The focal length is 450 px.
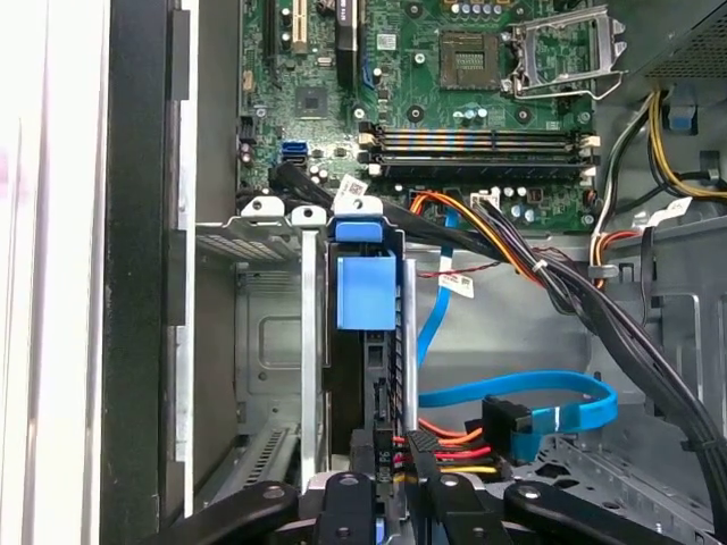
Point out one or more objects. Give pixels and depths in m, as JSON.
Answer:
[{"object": "metal drive cage", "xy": [267, 342], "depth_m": 0.312}, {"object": "motherboard", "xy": [454, 80], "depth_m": 0.309}]

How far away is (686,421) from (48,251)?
1.275 feet

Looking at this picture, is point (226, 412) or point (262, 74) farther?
point (262, 74)

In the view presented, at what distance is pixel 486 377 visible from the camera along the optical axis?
0.32m

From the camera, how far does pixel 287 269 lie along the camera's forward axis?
1.031ft

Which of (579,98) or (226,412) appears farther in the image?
(579,98)

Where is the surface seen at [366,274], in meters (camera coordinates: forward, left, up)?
(0.161, -0.002, 0.001)

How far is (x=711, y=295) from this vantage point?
0.692 feet

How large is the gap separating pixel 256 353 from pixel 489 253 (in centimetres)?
16.8

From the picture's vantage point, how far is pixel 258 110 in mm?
303

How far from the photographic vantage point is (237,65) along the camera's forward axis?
30.0 cm

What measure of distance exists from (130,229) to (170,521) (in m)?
0.10

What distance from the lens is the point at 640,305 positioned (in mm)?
248

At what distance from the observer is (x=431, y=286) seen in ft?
1.04

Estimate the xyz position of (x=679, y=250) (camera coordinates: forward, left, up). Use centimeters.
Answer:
(23.0, -16.5, 1.4)

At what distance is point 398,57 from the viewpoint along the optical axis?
1.016ft

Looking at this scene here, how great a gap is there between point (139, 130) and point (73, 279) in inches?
8.64

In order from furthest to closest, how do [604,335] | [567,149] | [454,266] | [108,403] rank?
[567,149] → [454,266] → [604,335] → [108,403]
